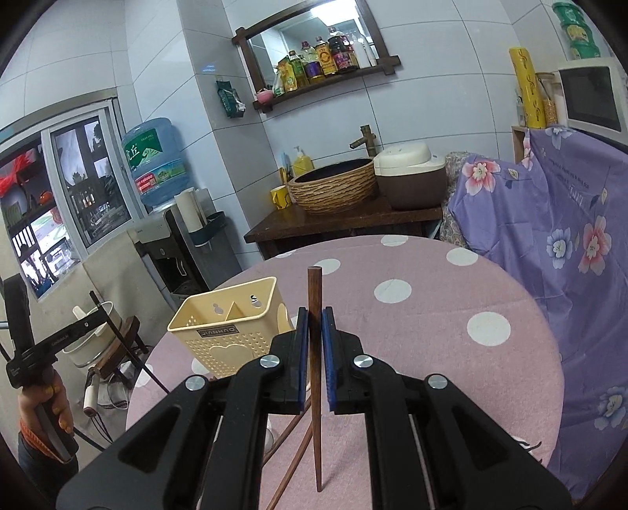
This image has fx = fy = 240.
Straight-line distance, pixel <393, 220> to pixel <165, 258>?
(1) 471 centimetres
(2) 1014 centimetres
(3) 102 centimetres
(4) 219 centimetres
(3) 102 centimetres
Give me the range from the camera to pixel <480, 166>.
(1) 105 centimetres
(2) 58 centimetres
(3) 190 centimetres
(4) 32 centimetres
(2) 58 centimetres
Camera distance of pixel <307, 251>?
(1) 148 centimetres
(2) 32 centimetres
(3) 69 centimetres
(3) 69 centimetres
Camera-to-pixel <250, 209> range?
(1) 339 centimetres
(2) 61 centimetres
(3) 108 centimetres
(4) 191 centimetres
(3) 108 centimetres
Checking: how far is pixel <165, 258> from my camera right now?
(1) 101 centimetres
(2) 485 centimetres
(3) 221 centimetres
(1) 101 centimetres
